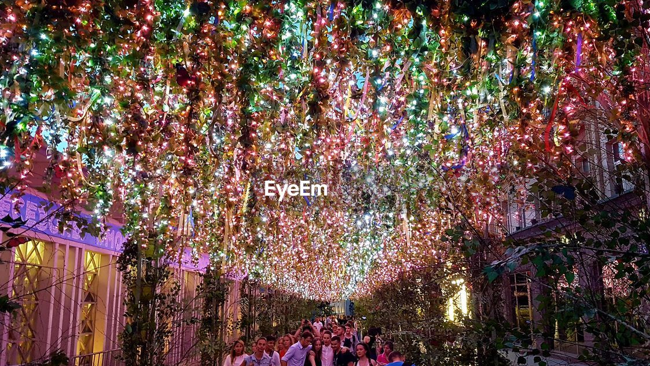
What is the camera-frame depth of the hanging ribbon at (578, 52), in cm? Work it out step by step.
Edge pixels: (580, 33), (577, 72)
True size across the line of sight ≈ 25.1 cm
Apparent size = √((580 - 577)² + (72 - 33)²) = 39 px
Focal length ≈ 560 px
Distance = focal length × true size / apparent size = 560 × 25.1 / 39 = 360.4 cm
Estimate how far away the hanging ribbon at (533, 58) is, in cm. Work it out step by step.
Edge pixels: (535, 30), (532, 81)
True size across the line of sight ≈ 30.7 cm
Apparent size = √((535 - 532)² + (81 - 30)²) = 51 px
Distance = focal length × true size / apparent size = 560 × 30.7 / 51 = 337.1 cm
